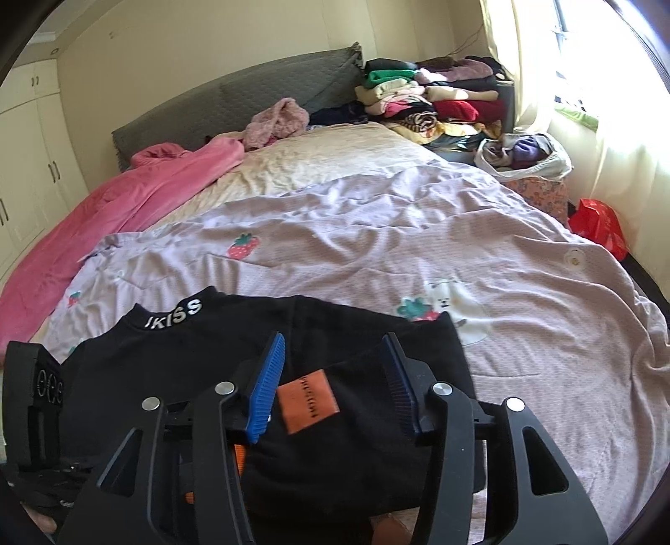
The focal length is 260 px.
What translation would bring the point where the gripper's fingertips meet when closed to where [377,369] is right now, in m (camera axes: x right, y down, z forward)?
(0.034, 0.036, 0.059)

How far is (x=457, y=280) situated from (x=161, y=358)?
13.43 inches

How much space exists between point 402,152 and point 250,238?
0.57m

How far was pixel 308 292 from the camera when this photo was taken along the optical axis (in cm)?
28.8

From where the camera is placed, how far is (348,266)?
0.999ft

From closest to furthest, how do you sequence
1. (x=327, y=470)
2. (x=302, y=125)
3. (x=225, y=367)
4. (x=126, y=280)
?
1. (x=327, y=470)
2. (x=225, y=367)
3. (x=126, y=280)
4. (x=302, y=125)

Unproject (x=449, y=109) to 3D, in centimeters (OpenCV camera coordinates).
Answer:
(67.8, -96.5, 115.9)

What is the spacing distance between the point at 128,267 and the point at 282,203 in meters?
0.36

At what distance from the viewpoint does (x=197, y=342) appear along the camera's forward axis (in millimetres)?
243

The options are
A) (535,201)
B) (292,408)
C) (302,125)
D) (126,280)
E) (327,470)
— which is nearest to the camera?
(327,470)

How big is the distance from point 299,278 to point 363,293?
0.09 m

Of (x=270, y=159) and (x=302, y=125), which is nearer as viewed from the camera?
(x=270, y=159)

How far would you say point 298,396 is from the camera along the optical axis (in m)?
0.18

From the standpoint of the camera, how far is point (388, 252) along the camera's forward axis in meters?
0.30

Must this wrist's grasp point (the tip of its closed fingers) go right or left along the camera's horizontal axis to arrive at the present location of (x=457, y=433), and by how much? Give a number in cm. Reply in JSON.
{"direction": "right", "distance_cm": 3.2}

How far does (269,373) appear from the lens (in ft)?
0.30

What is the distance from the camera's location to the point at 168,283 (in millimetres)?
356

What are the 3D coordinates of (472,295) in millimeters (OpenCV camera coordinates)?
(144, 20, 238)

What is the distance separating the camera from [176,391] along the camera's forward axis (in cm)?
20.0

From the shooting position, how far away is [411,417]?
6.7 cm

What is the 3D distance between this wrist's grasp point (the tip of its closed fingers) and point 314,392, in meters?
0.07

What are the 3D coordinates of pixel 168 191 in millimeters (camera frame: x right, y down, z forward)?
(-582, -297, 745)

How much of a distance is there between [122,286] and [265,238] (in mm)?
303

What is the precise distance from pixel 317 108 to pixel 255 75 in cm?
55.0

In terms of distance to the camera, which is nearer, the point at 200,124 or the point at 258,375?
the point at 258,375

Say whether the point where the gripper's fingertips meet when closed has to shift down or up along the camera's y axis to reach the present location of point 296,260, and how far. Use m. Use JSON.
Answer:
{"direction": "up", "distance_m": 0.056}

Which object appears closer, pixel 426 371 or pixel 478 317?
pixel 426 371
